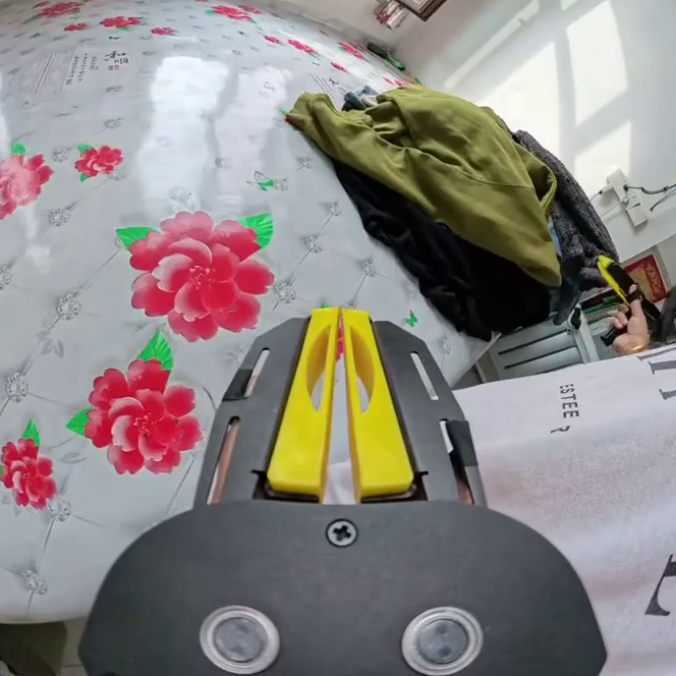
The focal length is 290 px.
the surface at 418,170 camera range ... 0.52 m.
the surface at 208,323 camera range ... 0.31 m.
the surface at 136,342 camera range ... 0.26 m.
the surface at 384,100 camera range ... 0.57 m.
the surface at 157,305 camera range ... 0.28 m.
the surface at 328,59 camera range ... 0.83 m.
